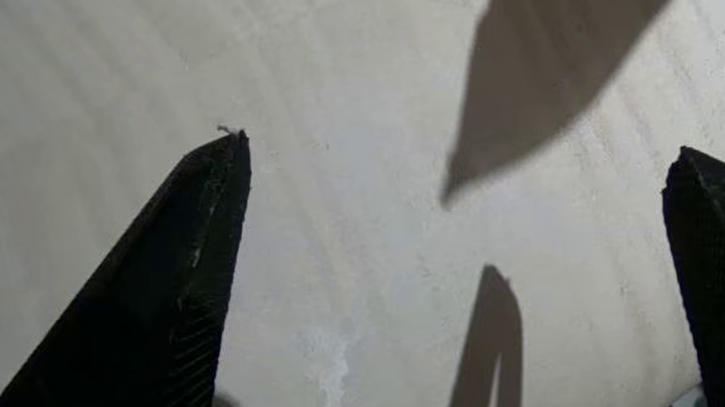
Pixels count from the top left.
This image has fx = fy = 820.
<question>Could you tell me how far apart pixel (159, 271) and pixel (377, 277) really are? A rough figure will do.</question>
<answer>92 mm</answer>
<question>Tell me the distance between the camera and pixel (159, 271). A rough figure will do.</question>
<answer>94 mm</answer>
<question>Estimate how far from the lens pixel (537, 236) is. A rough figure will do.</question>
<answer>192 mm</answer>
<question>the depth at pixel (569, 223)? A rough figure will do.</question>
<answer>194 mm</answer>
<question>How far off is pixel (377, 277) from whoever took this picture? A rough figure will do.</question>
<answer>181 mm</answer>
